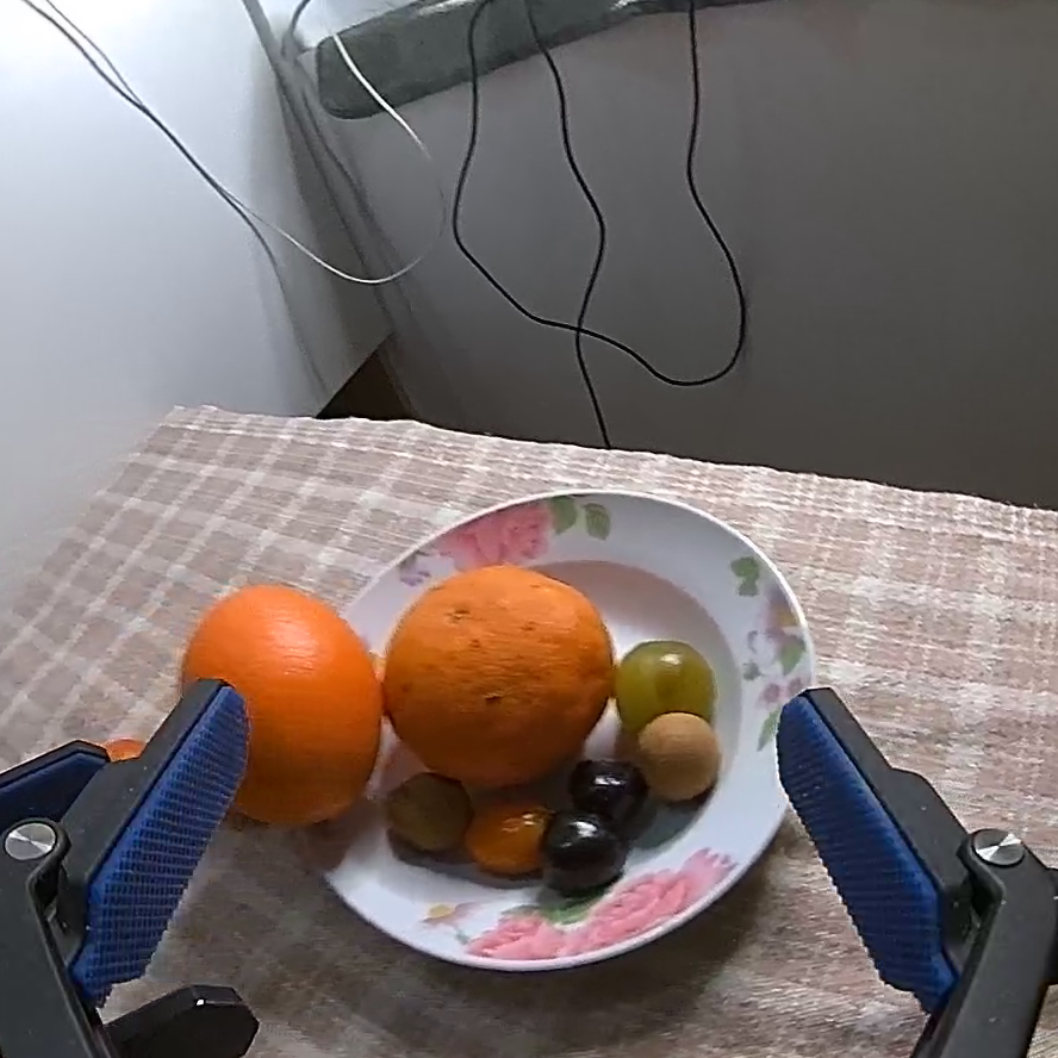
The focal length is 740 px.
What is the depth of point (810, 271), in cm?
51.2
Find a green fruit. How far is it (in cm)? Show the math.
Pixel: (658, 678)
Edge pixels: (615, 692), (713, 675)
Apparent size = √((713 - 615)² + (692 - 675)²) = 99 px
Actual size ≈ 3.1 cm
Depth = focal length × actual size / apparent size = 740 × 3.1 / 99 = 23.2 cm
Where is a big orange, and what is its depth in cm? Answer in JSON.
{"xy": [300, 673], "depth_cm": 19.4}
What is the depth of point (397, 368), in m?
0.81
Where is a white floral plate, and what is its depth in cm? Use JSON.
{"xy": [665, 571], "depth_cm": 26.2}
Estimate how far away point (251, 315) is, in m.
0.62
